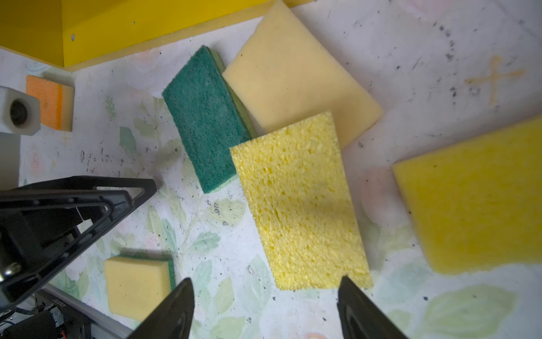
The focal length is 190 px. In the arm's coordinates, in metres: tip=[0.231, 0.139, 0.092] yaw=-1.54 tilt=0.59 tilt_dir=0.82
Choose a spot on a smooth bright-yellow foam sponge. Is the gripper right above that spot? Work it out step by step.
Smooth bright-yellow foam sponge: at (471, 187)
Spot straight below the gripper: (295, 244)
Error right in the image ≈ 0.101 m
Error up in the image ≈ 0.044 m
Image right, in the arm's axes = (cos(yaw), sin(yaw)) = (cos(-1.54), sin(-1.54)) = (0.031, -1.000)
Image up, in the arm's axes = (-sin(yaw), cos(yaw)) = (1.000, 0.031)
Move = error right · image right + error up · image up = 0.101 · (0.031, -1.000) + 0.044 · (1.000, 0.031) = (0.047, -0.100) m
Goal = tip + move = (0.231, 0.139) + (0.047, -0.100) = (0.278, 0.039) m
Distance to move = √(0.047² + (-0.100)²) = 0.110 m
Lined up (within 0.02 m)? 0.110 ≥ 0.02, so no
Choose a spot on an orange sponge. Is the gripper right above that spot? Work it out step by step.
Orange sponge: at (53, 94)
Spot straight below the gripper: (295, 244)
Error right in the image ≈ -0.389 m
Error up in the image ≈ 0.164 m
Image right, in the arm's axes = (cos(yaw), sin(yaw)) = (cos(-1.54), sin(-1.54)) = (0.031, -1.000)
Image up, in the arm's axes = (-sin(yaw), cos(yaw)) = (1.000, 0.031)
Move = error right · image right + error up · image up = -0.389 · (0.031, -1.000) + 0.164 · (1.000, 0.031) = (0.152, 0.394) m
Goal = tip + move = (0.231, 0.139) + (0.152, 0.394) = (0.383, 0.533) m
Distance to move = √(0.152² + 0.394²) = 0.422 m
Lined up (within 0.02 m)? 0.422 ≥ 0.02, so no
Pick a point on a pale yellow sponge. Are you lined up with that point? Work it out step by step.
Pale yellow sponge: at (288, 164)
Spot straight below the gripper: (295, 244)
Error right in the image ≈ -0.001 m
Error up in the image ≈ 0.057 m
Image right, in the arm's axes = (cos(yaw), sin(yaw)) = (cos(-1.54), sin(-1.54)) = (0.031, -1.000)
Image up, in the arm's axes = (-sin(yaw), cos(yaw)) = (1.000, 0.031)
Move = error right · image right + error up · image up = -0.001 · (0.031, -1.000) + 0.057 · (1.000, 0.031) = (0.057, 0.003) m
Goal = tip + move = (0.231, 0.139) + (0.057, 0.003) = (0.288, 0.142) m
Distance to move = √(0.057² + 0.003²) = 0.057 m
Lined up (within 0.02 m)? 0.057 ≥ 0.02, so no
